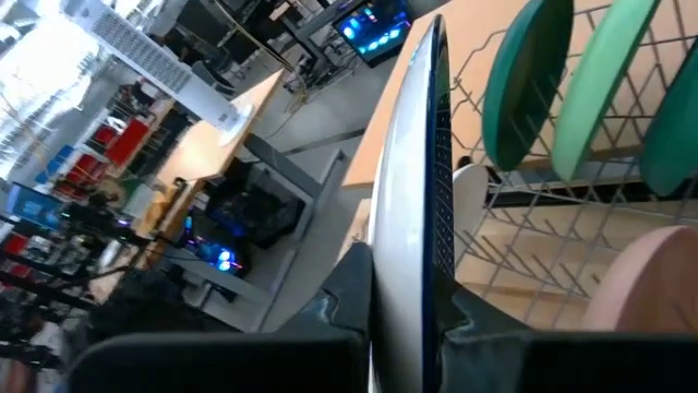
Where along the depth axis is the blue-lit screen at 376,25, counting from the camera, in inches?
110.4in
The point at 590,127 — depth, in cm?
34.9cm
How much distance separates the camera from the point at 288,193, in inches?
95.8in
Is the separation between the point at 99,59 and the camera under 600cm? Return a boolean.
True
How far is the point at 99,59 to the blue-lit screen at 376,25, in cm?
333.7cm
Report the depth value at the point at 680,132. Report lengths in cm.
29.6cm
